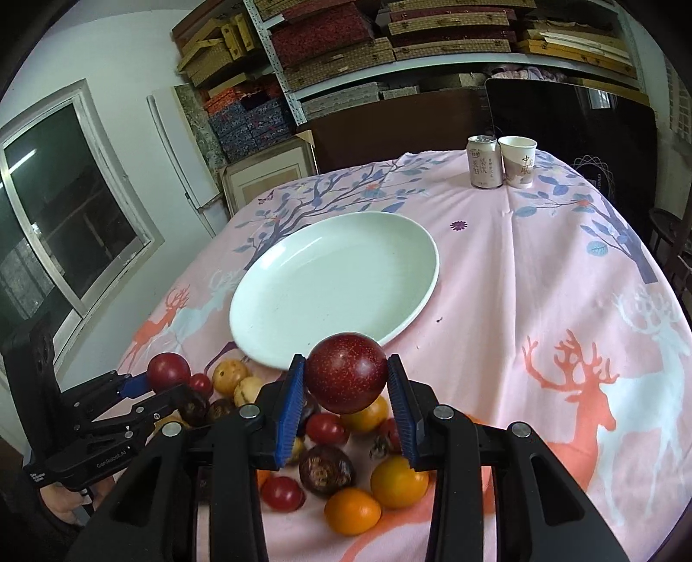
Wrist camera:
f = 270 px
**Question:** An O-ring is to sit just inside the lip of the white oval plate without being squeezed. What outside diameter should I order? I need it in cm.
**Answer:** 24 centimetres.

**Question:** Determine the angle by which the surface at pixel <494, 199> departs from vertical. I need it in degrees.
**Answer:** 90°.

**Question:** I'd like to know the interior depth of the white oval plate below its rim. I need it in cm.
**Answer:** 3 centimetres.

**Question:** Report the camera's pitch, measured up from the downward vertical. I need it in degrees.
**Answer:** 52°.

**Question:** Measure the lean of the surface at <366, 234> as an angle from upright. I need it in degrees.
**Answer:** 60°.

